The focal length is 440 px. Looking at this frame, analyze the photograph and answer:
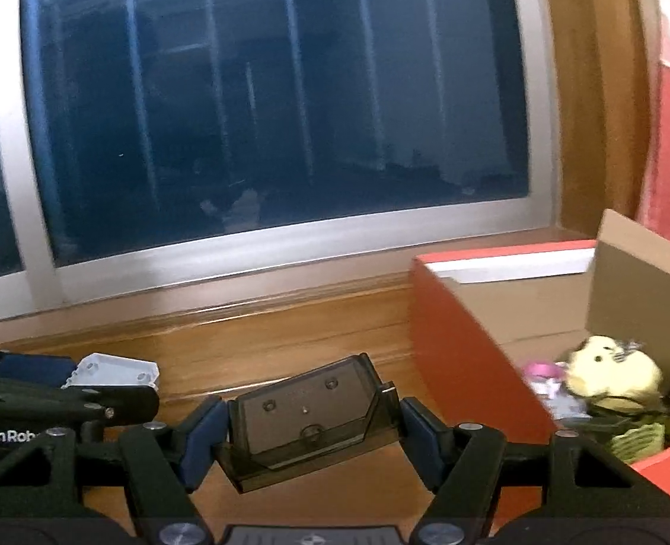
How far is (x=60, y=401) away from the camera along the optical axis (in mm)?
135

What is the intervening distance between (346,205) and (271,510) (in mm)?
368

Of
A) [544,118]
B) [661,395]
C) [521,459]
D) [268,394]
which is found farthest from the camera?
[544,118]

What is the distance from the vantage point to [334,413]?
5.22 inches

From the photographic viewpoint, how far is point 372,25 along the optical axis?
488 millimetres

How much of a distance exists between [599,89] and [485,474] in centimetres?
59.6

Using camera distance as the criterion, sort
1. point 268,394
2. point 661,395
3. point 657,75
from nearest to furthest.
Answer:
1. point 268,394
2. point 661,395
3. point 657,75

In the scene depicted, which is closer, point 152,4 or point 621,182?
point 152,4

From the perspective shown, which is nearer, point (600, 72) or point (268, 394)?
point (268, 394)

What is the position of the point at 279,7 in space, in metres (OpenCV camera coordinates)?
(-0.062, -0.317, 0.456)

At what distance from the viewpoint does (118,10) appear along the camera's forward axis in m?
0.407

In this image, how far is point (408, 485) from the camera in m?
0.303

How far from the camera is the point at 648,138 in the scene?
486 millimetres

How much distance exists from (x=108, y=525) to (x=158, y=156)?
48.6 cm

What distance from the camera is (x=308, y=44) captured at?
1.569 ft

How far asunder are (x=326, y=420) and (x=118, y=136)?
1.489ft

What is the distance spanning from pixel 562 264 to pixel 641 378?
0.564 feet

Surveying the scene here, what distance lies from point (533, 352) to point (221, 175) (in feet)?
1.357

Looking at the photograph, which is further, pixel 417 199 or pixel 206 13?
pixel 417 199

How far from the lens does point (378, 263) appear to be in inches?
20.26

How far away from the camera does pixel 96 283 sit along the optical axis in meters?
0.479

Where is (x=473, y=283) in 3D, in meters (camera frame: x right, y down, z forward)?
(0.150, 0.010, 0.464)

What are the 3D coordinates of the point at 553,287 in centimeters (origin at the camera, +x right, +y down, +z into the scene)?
(25.8, 1.5, 47.7)
